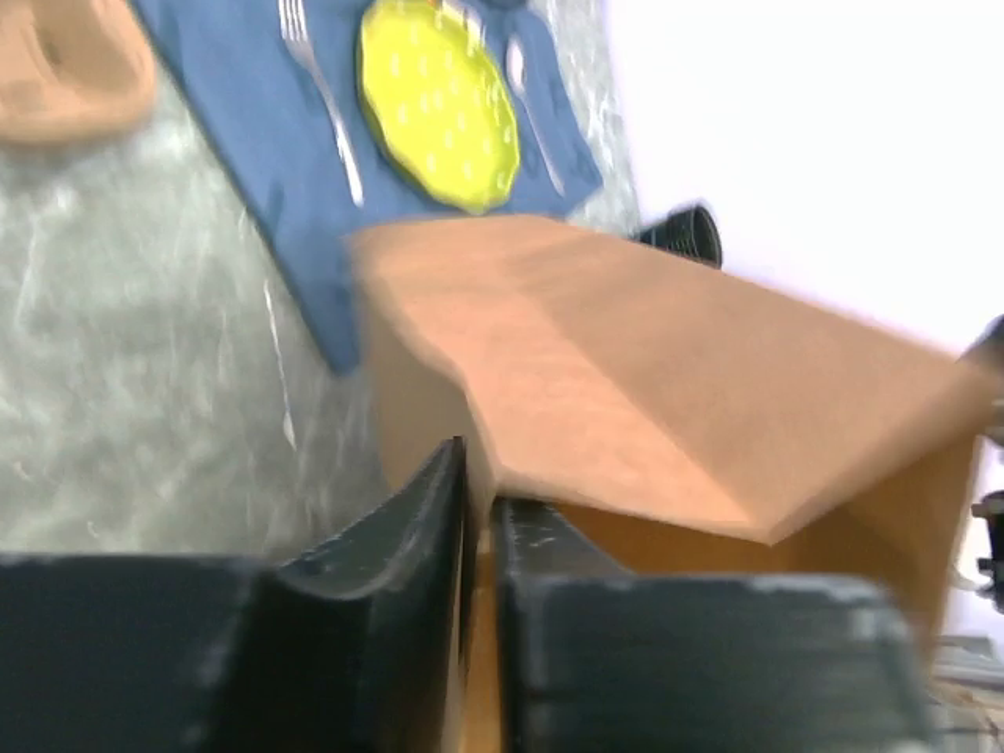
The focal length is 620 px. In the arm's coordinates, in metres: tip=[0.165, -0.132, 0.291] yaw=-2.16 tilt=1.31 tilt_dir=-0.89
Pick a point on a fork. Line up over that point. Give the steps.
Fork: at (294, 43)
Spot straight below the gripper: (103, 506)
Error right in the picture ~ 0.059 m
Error up in the picture ~ 0.344 m
Picture right, in the arm's axes = (cos(yaw), sin(yaw)) = (cos(-2.16), sin(-2.16)) = (-0.556, -0.831)
Picture up, in the arm's axes = (-sin(yaw), cos(yaw)) = (0.831, -0.556)
Move = error right * picture right + error up * picture up = 0.059 * (-0.556, -0.831) + 0.344 * (0.831, -0.556) = (0.253, -0.240) m
New position = tip + move = (0.165, -0.132) + (0.253, -0.240) = (0.418, -0.372) m
Length of the move = sqrt(0.253**2 + (-0.240)**2) = 0.349 m
Lined up before moving (within 0.02 m)? 0.349 >= 0.02, so no
